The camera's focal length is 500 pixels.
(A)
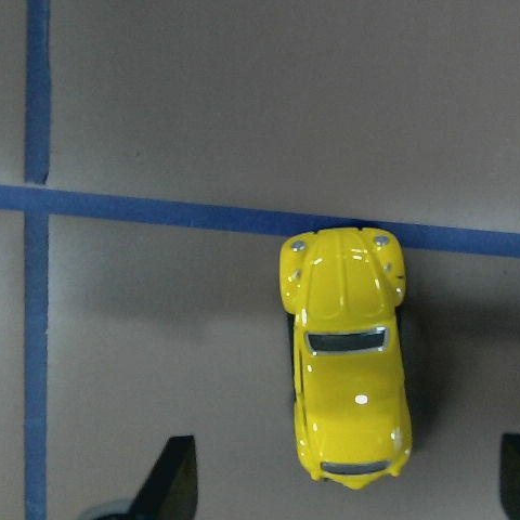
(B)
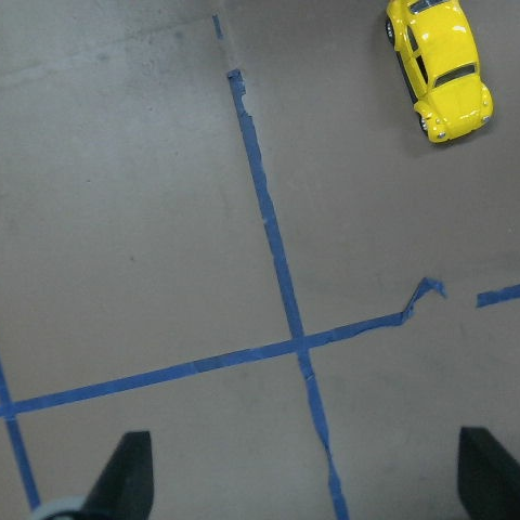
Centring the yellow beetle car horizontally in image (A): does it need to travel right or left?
Left
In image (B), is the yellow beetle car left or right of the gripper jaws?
Right
